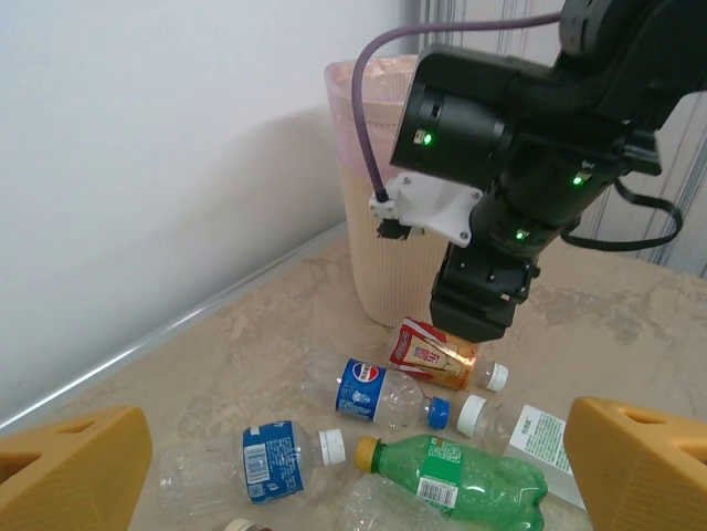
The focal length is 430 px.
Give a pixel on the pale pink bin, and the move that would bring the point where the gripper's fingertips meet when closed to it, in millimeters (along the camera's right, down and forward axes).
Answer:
(370, 266), offset (26, -30, 450)

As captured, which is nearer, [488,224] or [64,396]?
[488,224]

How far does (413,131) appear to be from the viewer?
23.3 cm

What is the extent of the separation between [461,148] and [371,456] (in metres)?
0.283

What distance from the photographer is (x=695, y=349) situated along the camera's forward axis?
0.527 meters

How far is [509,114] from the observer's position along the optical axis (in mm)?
226

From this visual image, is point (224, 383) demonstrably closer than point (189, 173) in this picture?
Yes

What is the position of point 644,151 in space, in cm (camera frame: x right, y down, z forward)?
(14.9, -5.6, 21.5)

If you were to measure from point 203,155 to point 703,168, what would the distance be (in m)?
0.748

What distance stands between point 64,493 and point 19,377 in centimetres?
63.3

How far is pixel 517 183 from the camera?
252 mm

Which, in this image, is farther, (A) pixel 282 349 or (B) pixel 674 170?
(B) pixel 674 170

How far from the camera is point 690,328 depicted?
0.556 metres

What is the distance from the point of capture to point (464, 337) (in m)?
0.349

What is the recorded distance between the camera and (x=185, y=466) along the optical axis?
375mm

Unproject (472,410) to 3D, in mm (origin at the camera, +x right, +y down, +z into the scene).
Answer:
(122, 146, 423)

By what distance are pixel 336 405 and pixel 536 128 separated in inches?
12.82

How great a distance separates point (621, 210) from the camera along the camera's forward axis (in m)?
0.741
